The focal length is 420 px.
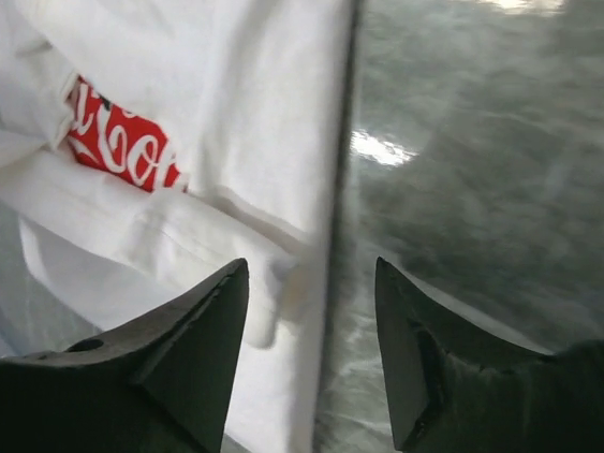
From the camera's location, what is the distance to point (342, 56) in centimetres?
13.3

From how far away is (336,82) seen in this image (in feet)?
0.450

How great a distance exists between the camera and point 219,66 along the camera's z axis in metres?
0.157

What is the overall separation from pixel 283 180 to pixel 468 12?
85 mm

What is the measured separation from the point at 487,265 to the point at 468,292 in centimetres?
1.3

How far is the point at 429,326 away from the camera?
8.6 cm

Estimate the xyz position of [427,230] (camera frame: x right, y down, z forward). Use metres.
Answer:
(0.042, 0.001, 0.140)

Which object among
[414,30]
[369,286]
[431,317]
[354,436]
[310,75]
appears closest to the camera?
[431,317]

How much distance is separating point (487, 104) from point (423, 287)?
6.7 centimetres

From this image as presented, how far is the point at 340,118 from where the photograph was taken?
145 mm

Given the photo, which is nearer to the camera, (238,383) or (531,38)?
(531,38)

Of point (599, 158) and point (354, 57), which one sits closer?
point (599, 158)

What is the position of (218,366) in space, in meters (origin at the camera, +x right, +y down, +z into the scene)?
(-0.022, 0.036, 0.112)

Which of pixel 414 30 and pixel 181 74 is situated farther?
pixel 181 74

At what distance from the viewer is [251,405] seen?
8.67 inches

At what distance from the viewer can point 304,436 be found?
22.2 centimetres

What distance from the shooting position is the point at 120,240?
0.209 metres

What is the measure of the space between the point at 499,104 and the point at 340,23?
0.178 feet

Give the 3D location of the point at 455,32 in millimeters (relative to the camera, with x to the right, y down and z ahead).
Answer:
(42, -52, 110)

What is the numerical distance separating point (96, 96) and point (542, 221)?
0.235 metres

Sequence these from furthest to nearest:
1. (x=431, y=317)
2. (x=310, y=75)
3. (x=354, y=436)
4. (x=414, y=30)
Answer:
(x=354, y=436), (x=310, y=75), (x=414, y=30), (x=431, y=317)

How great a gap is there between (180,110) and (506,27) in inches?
5.44

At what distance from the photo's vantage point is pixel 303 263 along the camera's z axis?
6.67 inches
